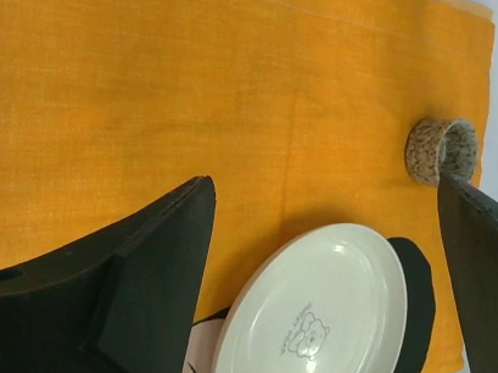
Q: How far should I advance the hand so its fingertips are level with the speckled cup, in inches? A rough figure will do. Number only.
A: 7
Q: how much to nudge the hand left or right for the speckled cup
In inches, please. A rough figure will do. Number only. Use signs: + is right.
A: 4
Q: Say whether the round white plate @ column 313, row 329 is less than 20 in from the pincer tips. Answer yes or no.
A: yes
